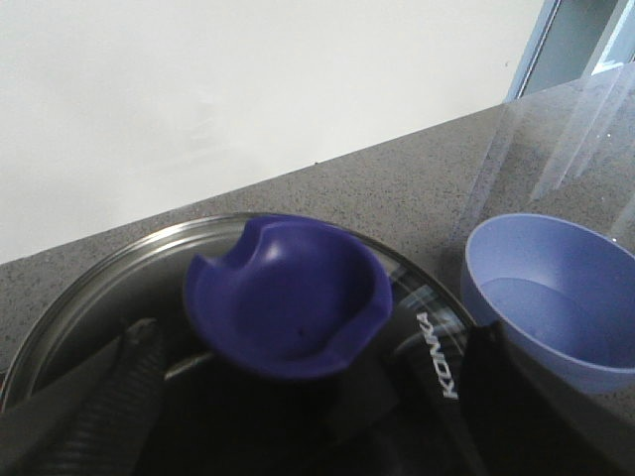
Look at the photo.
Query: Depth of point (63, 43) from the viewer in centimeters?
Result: Roughly 31.2 cm
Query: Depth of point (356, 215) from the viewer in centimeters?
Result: Roughly 48.3 cm
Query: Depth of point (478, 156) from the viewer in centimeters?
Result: Roughly 60.9 cm
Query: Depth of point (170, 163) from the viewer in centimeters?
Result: Roughly 41.8 cm
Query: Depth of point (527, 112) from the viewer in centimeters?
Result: Roughly 72.7 cm
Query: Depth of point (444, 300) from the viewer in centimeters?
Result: Roughly 21.0 cm
